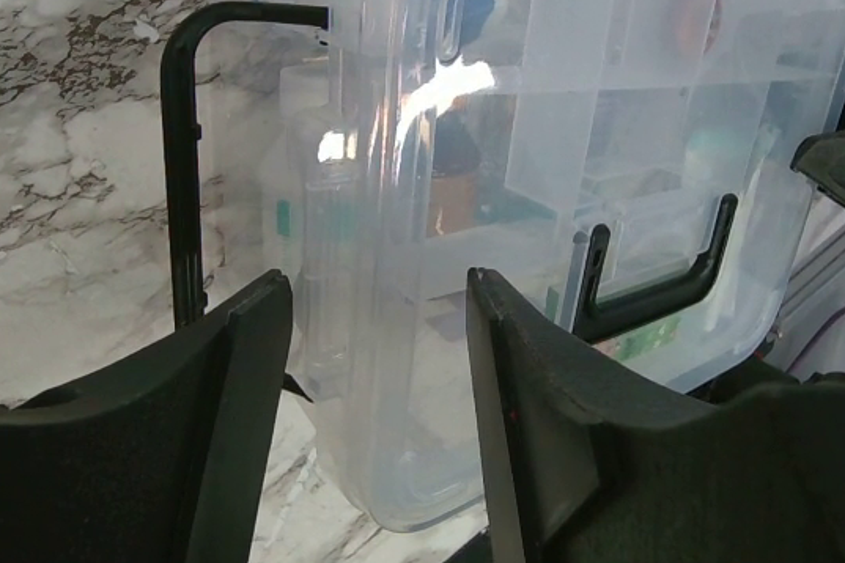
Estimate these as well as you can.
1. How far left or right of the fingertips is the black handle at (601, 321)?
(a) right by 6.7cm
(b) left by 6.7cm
a
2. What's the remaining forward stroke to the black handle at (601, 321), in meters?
0.011m
